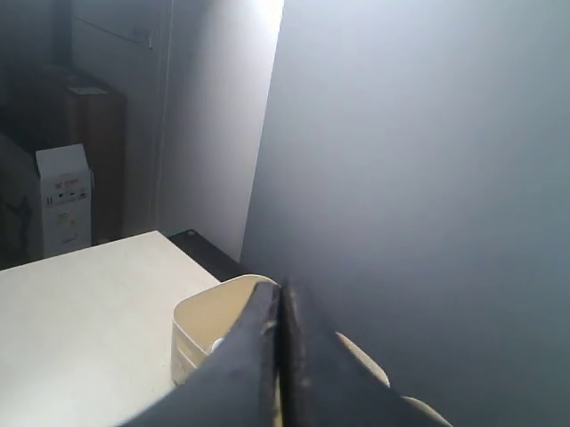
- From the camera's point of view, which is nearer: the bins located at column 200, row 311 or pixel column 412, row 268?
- the bins located at column 200, row 311
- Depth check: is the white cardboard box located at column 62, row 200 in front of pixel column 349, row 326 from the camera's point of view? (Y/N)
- N
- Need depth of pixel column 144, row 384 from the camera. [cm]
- 81.3 centimeters
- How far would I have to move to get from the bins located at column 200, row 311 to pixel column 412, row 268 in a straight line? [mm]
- 552 millimeters
